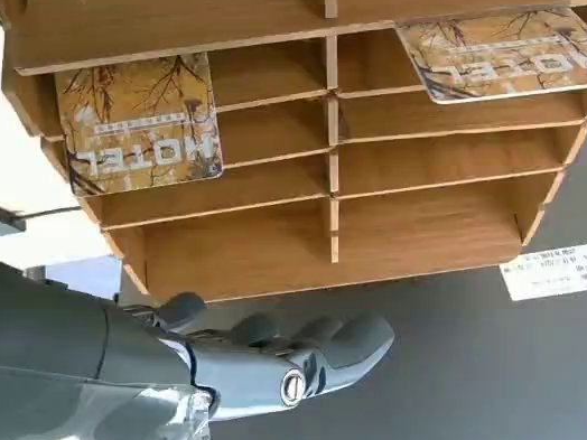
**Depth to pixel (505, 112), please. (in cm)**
19.1 cm

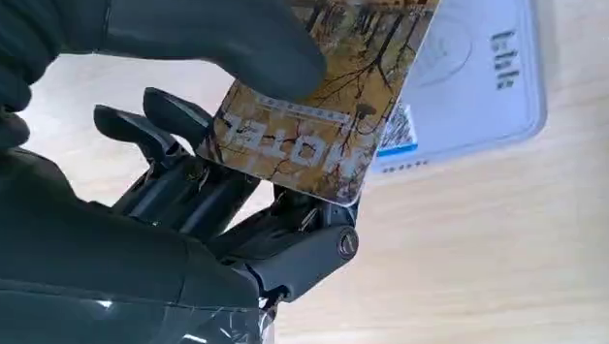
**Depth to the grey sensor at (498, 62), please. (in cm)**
16.5 cm

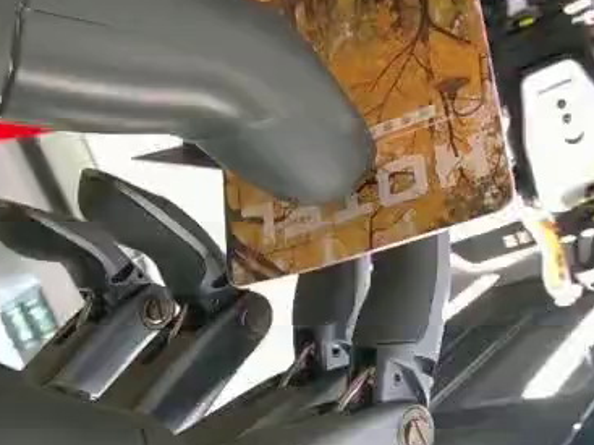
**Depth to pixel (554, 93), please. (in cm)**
190.1 cm

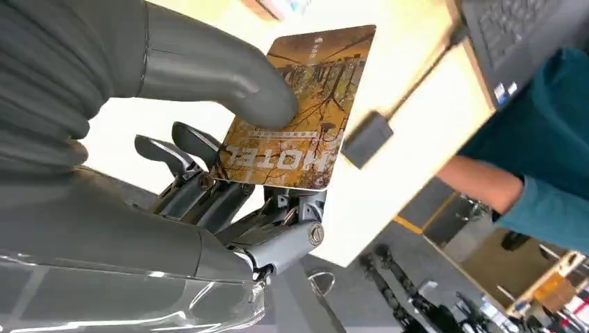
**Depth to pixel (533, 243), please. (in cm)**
218.8 cm

